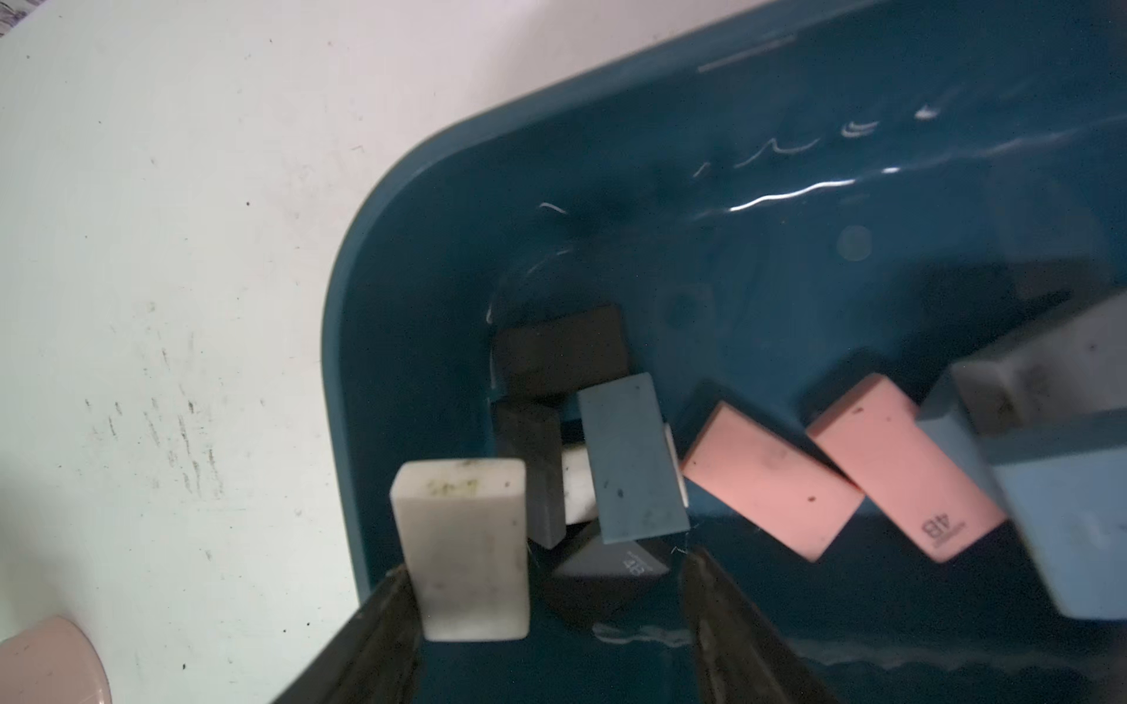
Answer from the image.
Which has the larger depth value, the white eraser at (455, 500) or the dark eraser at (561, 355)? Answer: Probably the dark eraser.
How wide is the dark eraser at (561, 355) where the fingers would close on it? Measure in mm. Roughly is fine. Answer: It measures about 23 mm.
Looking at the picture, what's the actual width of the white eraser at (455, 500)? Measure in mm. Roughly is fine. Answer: I'd say 25 mm.
